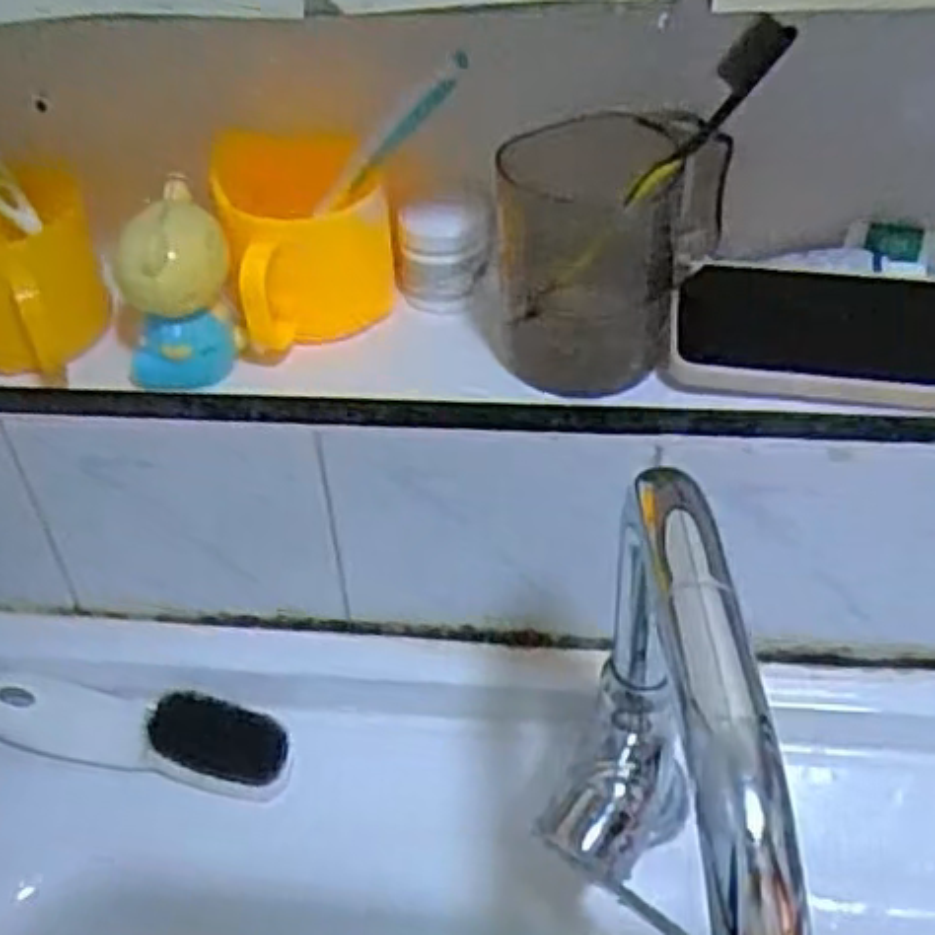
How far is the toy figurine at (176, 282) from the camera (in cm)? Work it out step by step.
Opposite edges: (170, 172), (206, 388)
Actual size: about 9.4 cm
Size in pixels = sqrt((206 - 170)^2 + (388 - 172)^2) = 219 px
Focal length: about 1120 px
Depth = focal length * actual size / size in pixels = 1120 * 9.4 / 219 = 48.1 cm
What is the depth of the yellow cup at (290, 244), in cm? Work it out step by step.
Opposite edges: (276, 132), (276, 358)
Actual size: about 10.3 cm
Size in pixels = 358 - 132 = 226 px
Depth = focal length * actual size / size in pixels = 1120 * 10.3 / 226 = 51.0 cm
